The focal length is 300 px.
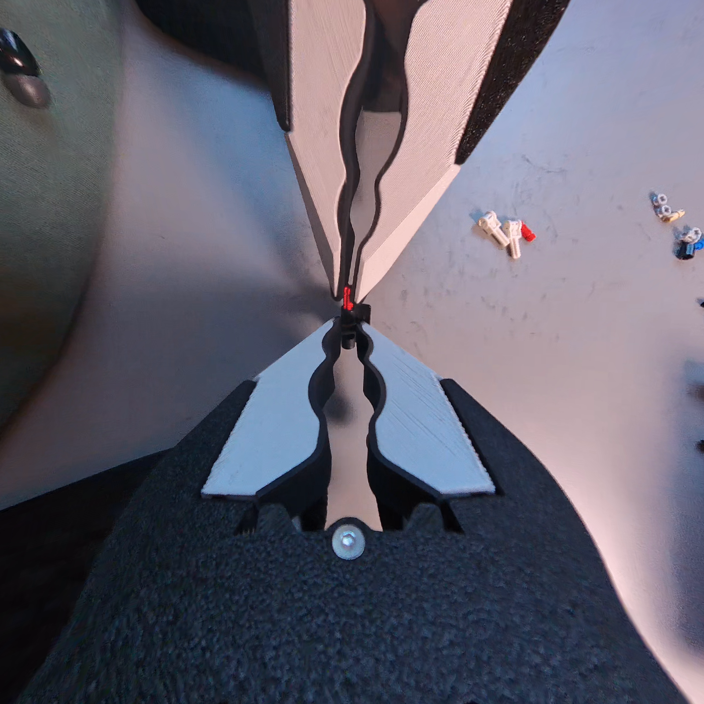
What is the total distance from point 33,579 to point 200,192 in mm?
186

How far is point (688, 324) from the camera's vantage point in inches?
7.88

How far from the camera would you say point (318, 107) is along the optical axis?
97mm

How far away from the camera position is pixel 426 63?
0.281 ft

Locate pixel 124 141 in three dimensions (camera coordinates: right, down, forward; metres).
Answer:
(-0.123, -0.114, 0.159)

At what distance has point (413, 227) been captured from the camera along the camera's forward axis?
0.11 meters

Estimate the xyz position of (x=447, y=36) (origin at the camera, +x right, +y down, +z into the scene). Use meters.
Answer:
(0.027, -0.088, 0.082)

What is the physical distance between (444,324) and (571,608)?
143 mm

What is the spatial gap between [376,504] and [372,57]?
18.6cm

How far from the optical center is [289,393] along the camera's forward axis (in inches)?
3.54

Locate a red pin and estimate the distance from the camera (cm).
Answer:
[347,297], 13.7 cm

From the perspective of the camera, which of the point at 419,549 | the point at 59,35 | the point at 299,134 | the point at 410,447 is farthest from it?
the point at 59,35

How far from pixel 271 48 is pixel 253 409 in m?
0.11

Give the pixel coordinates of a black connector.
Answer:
(352, 320)

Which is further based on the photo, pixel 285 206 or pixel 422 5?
pixel 285 206

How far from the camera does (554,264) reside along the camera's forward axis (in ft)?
0.62

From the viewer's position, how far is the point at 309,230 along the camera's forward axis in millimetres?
169

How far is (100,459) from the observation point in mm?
140

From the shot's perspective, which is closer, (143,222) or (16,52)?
(16,52)
